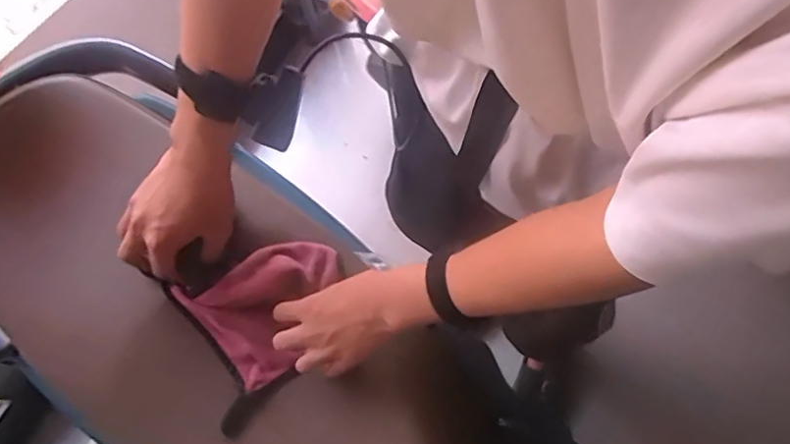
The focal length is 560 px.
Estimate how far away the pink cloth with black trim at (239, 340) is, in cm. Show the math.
Edges: (237, 260), (237, 437)
Actual size ≈ 18.0 cm
Size in pixels = 437 - 260 = 177 px
Distance from the camera = focal length * actual size / size in pixels = 560 * 18.0 / 177 = 56.9 cm
